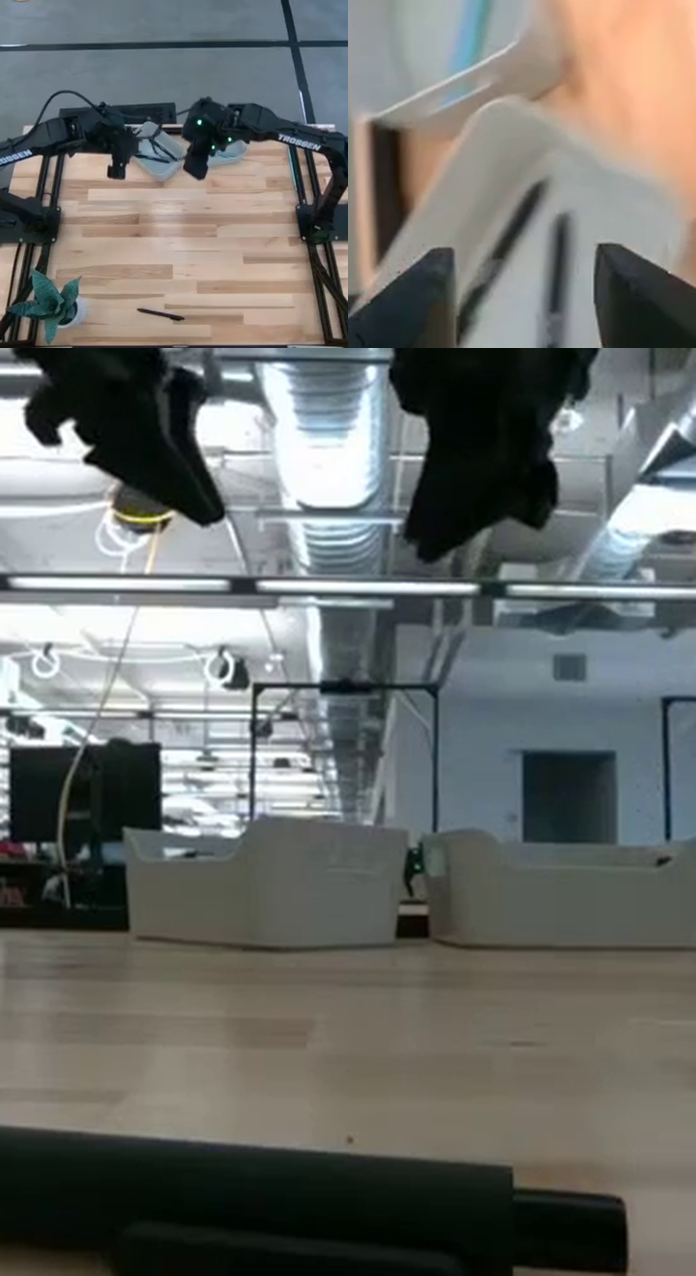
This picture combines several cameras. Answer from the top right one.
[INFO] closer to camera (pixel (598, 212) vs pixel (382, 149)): Pixel (598, 212)
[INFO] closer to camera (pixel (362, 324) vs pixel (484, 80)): Pixel (362, 324)
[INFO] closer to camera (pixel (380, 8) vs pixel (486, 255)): Pixel (486, 255)
